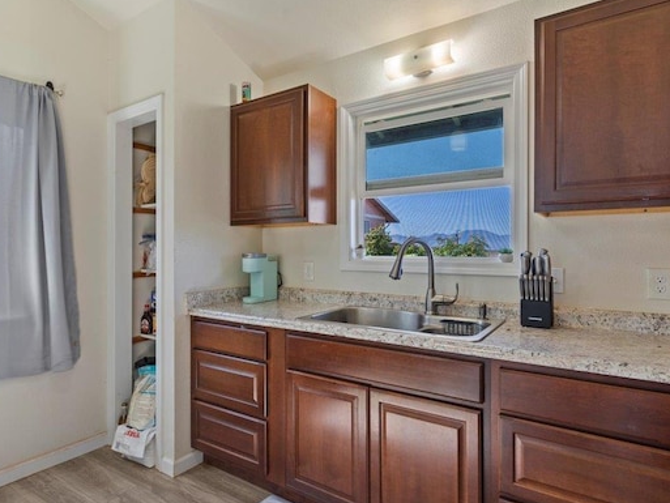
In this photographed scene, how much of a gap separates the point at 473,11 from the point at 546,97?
770 mm

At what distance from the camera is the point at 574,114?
1.61m

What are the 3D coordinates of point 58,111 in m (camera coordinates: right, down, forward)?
(-1.66, -0.84, 2.43)

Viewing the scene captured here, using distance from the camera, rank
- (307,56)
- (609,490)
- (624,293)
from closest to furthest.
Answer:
(609,490), (624,293), (307,56)

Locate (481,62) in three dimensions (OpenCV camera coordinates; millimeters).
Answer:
(733, -955, 2144)

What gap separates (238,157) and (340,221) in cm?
75

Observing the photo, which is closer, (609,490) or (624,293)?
(609,490)

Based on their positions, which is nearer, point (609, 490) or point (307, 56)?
point (609, 490)

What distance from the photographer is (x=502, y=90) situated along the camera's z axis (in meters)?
2.14

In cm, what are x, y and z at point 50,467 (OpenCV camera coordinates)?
(-168, 127, 240)

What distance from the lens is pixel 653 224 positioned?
1.76 m

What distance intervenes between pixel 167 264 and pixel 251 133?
92cm

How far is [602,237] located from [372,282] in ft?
3.75

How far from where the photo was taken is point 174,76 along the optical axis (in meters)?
2.31

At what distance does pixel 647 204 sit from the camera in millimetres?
1507

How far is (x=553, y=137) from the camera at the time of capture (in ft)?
5.42

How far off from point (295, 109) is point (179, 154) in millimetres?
702

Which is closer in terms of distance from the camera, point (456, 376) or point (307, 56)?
point (456, 376)

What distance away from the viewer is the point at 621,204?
5.08 feet

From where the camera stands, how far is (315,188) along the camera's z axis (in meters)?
2.38

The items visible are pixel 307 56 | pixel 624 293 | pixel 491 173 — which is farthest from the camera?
pixel 307 56

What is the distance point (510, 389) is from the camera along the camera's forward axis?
1471 mm

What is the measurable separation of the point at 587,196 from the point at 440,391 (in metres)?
0.90
